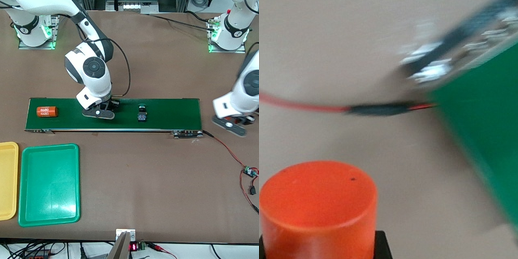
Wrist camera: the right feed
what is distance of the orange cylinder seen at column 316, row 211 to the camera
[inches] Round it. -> 4 in
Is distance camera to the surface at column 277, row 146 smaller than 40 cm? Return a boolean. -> true
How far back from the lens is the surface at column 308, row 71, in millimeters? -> 283 mm
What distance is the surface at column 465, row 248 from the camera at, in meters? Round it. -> 0.34 m
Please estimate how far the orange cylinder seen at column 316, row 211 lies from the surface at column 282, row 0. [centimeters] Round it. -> 22 cm
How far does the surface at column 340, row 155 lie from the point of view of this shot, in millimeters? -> 307 mm
